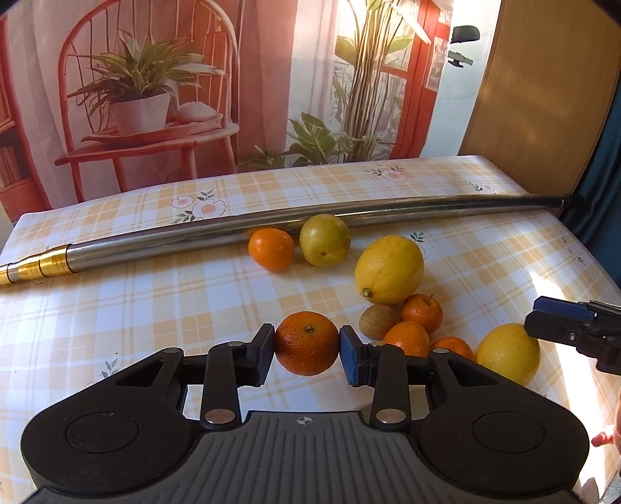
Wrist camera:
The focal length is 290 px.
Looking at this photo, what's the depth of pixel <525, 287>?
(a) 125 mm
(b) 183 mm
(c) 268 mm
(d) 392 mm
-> c
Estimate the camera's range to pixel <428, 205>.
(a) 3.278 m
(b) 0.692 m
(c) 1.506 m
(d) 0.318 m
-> d
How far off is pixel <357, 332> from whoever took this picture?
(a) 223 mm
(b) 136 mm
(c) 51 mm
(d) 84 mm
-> a
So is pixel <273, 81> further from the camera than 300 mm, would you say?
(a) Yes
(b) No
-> a
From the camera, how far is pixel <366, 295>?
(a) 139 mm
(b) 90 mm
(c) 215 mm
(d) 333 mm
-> c
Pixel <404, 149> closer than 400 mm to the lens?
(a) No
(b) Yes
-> a
